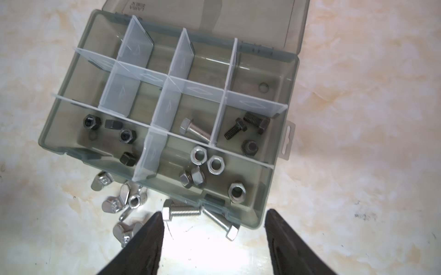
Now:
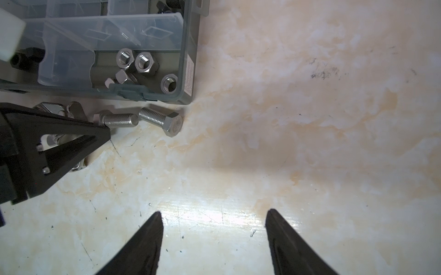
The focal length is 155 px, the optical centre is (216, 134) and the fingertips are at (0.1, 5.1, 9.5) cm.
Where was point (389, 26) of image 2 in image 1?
[420, 192]
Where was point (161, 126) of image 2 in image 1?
[223, 228]
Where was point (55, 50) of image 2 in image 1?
[149, 147]
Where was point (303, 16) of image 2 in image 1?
[354, 164]
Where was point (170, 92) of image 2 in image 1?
[235, 198]
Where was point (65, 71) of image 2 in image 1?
[148, 162]
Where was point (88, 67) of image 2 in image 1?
[160, 150]
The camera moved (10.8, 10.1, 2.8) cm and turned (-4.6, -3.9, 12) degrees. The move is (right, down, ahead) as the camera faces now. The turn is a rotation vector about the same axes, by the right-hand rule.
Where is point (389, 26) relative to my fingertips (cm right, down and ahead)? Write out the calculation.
Match in image 1: (420, 192)
Lens distortion: small, but non-square pixels can throw off triangulation
Depth ≈ 15.8 cm
Right of the camera ≈ 17.8 cm
Down from the camera ≈ -10.3 cm
Offset = (right, down, depth) - fingertips = (17.8, -10.3, 15.8) - (0.1, 5.1, 9.5) = (17.7, -15.4, 6.3) cm
Between the fingers? no
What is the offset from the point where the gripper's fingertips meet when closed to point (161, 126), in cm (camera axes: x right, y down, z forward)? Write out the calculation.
Match in image 1: (223, 228)
Lens distortion: small
With the camera's turn undone = (223, 228) rotated by (4.6, 3.9, -12) degrees = (251, 208)
Parallax in x = 251 - 161 = 90 px
Pixels from centre = 251 - 216 = 35 px
Depth = (focal length * move right - pixels from centre * move ahead) / parallax = (155 * 10.8 - 35 * 2.8) / 90 = (1674 - 98) / 90 = 1576 / 90 = 17.5 cm
Right of the camera = (x - centre x) * depth / focal length = (161 - 216) * 17.5 / 155 = -6.2 cm
Down from the camera = (y - centre y) * depth / focal length = (126 - 134) * 17.5 / 155 = -0.9 cm
Offset = (right, down, depth) - fingertips = (-6.2, -0.9, 17.5) - (0.1, 5.1, 9.5) = (-6.3, -6.0, 8.0) cm
Between the fingers? no
